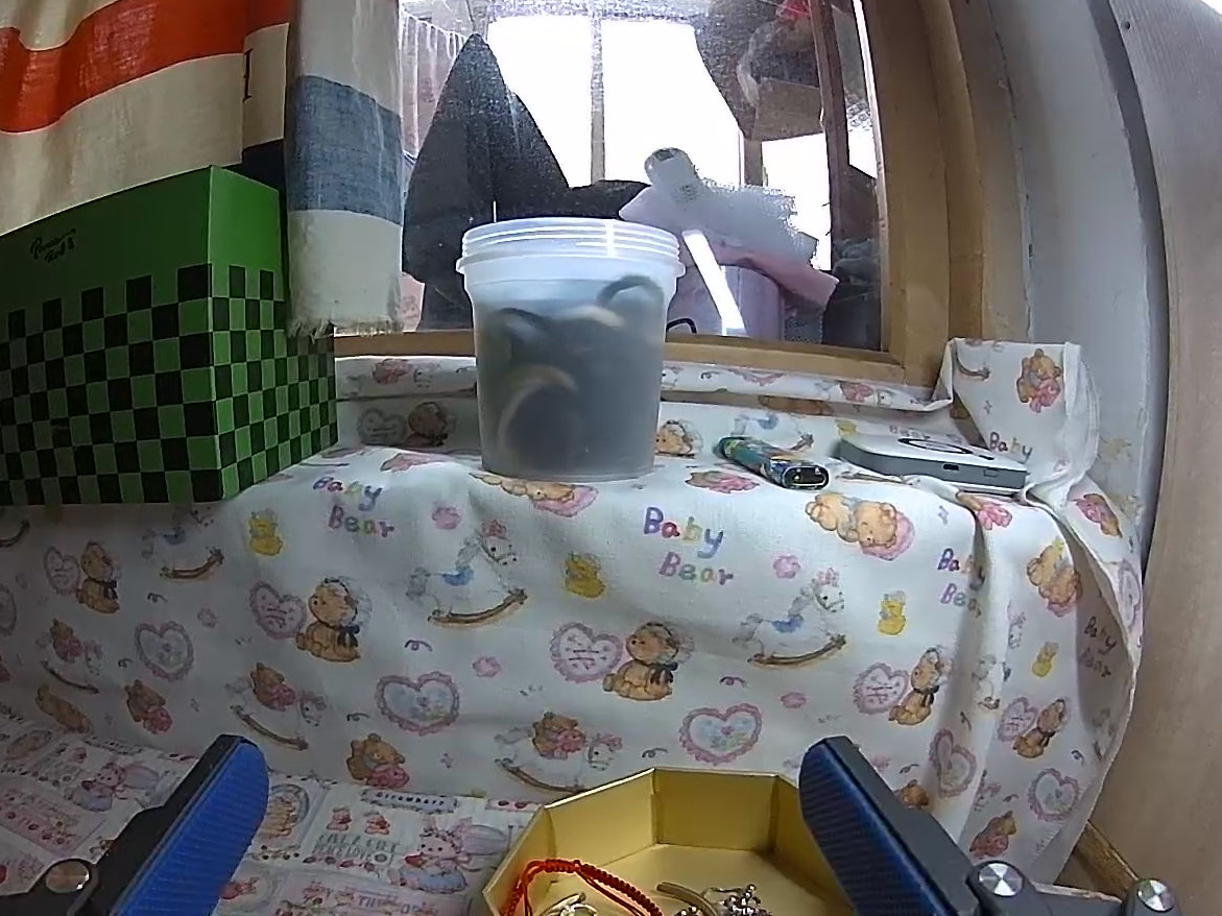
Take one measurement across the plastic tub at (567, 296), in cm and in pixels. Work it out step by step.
Actual span ≈ 7.7 cm
Edge pixels: (476, 349), (663, 349)
Span in the image = 663 − 476 = 187 px
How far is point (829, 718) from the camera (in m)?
0.254
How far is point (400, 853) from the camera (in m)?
0.238
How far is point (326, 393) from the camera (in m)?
0.327
